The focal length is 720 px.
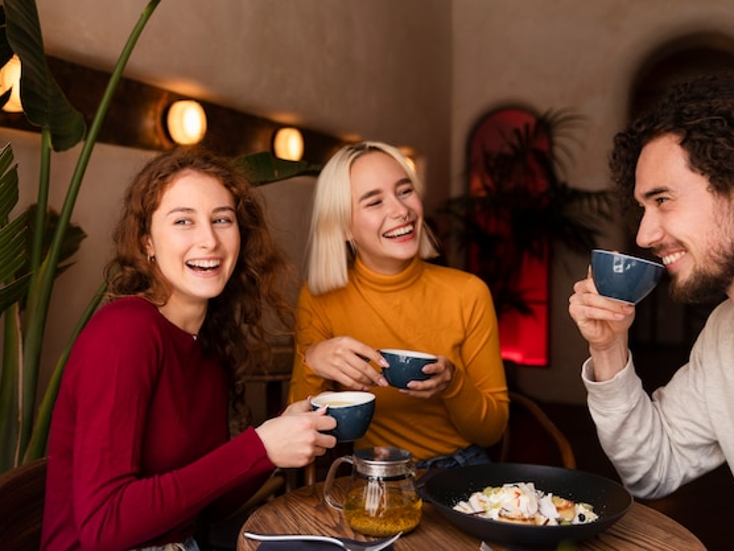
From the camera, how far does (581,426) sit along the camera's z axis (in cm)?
540

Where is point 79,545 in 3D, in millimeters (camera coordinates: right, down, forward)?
(-556, 522, 1393)

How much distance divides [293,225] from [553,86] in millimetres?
3132

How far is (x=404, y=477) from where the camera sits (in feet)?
4.04

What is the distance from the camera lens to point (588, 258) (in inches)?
230

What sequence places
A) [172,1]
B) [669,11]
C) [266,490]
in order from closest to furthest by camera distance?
[266,490], [172,1], [669,11]

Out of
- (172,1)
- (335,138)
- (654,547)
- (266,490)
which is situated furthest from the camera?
(335,138)

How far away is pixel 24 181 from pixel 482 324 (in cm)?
147

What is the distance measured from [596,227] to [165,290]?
4828 mm

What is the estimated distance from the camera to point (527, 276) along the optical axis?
20.3 feet

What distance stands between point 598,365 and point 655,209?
35cm

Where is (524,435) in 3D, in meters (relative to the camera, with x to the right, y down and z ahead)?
(1.12, 1.13, 5.11)

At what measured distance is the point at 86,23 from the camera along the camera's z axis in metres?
2.47

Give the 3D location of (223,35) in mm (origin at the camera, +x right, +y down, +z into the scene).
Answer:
(-651, -1091, 3270)

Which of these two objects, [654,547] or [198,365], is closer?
[654,547]

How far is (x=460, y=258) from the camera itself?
21.1ft

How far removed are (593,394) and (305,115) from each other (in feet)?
9.24

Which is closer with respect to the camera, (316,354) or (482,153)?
(316,354)

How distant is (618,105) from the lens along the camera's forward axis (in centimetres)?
576

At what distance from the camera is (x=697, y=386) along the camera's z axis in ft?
5.15

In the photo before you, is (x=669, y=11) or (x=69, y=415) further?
(x=669, y=11)

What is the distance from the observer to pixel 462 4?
6.34 metres

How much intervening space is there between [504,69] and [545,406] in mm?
2886
